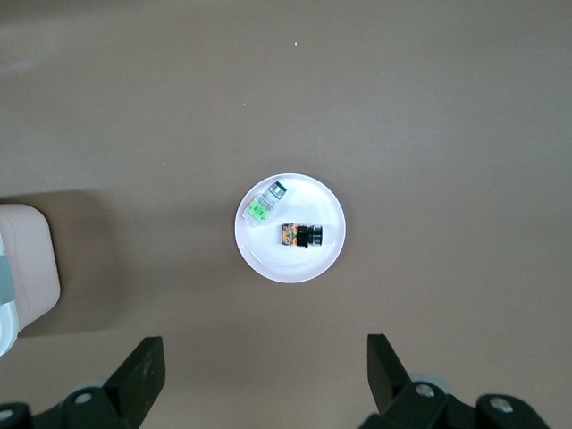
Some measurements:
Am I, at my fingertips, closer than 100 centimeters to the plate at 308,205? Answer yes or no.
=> Yes
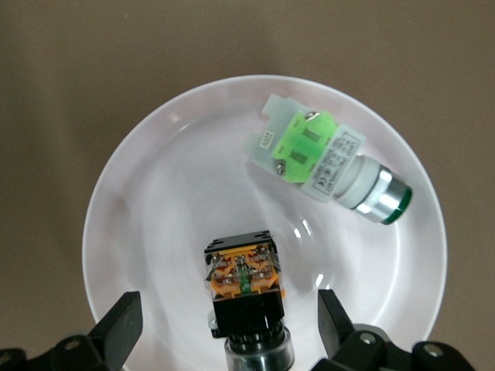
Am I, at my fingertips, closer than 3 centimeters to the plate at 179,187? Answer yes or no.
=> No
